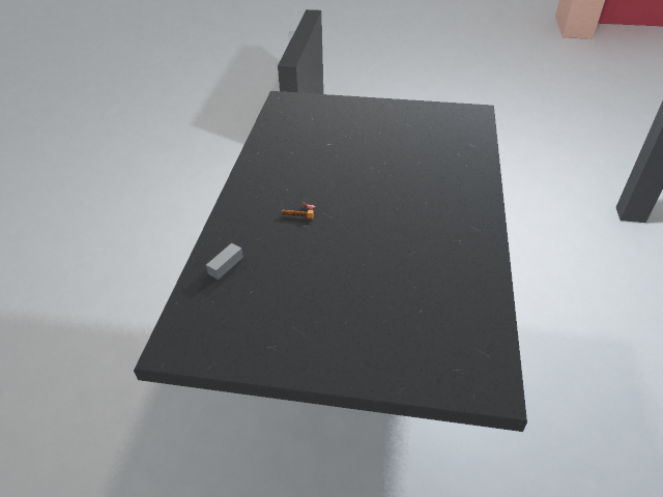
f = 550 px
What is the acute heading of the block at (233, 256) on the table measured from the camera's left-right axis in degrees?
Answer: Roughly 56 deg.
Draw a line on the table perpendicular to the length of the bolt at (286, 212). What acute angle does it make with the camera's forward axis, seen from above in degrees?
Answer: Roughly 9 deg.
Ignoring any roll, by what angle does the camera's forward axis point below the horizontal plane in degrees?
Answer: Roughly 44 deg.
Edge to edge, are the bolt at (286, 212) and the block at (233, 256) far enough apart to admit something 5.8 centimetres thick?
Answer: Yes.
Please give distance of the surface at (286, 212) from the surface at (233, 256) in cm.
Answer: Roughly 15.4 centimetres.
